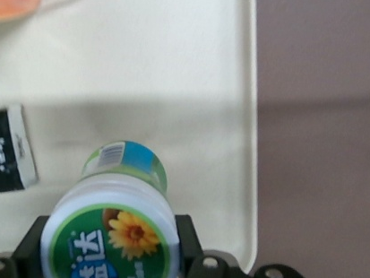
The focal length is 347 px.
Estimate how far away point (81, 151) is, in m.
0.238
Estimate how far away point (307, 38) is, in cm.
21.8
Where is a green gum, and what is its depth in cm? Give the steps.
Pixel: (110, 253)
Opposite edges: (41, 248), (175, 220)
Apparent size = sqrt((175 - 41)^2 + (248 - 220)^2) = 137 px
Real size: about 5.1 cm
Distance from the camera = focal length * real size / apparent size = 347 * 5.1 / 137 = 12.9 cm
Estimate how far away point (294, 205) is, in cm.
24.0
